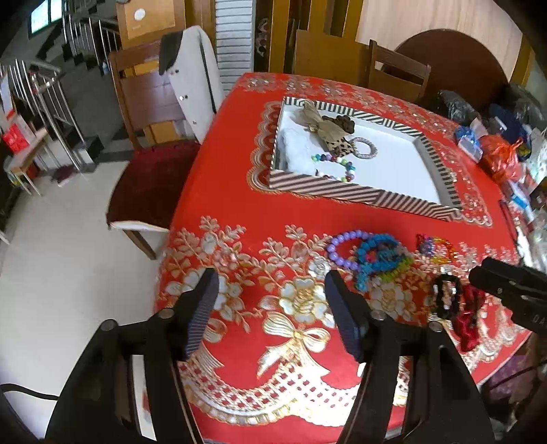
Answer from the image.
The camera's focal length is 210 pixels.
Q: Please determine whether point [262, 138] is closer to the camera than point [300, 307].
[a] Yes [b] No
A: b
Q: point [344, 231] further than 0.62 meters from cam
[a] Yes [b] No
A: b
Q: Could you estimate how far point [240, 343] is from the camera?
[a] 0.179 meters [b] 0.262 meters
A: a
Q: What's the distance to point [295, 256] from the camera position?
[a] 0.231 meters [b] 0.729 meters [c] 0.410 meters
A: a
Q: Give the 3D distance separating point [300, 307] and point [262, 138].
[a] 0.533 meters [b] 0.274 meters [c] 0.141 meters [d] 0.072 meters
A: b
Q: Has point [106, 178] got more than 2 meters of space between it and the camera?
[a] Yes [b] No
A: b
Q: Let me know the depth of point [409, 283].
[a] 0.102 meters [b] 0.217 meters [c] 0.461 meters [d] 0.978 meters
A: b
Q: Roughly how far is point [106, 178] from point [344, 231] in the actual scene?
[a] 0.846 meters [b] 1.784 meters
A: b
